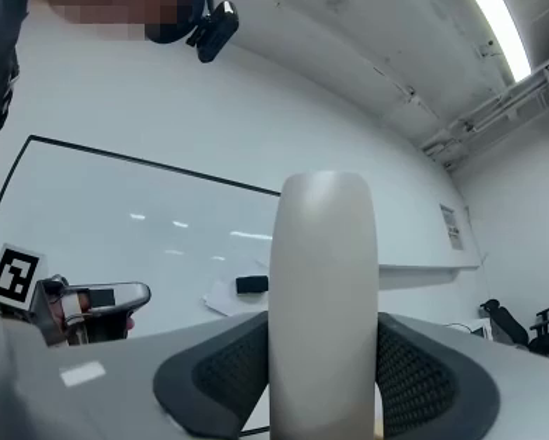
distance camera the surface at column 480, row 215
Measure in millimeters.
2071mm.
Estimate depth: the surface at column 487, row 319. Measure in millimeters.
968mm.
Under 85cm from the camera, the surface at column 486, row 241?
No.
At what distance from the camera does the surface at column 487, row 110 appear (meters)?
1.610m.
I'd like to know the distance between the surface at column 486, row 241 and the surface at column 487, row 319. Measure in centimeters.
168.9cm.
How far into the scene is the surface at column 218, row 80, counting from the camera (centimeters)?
128.2cm.
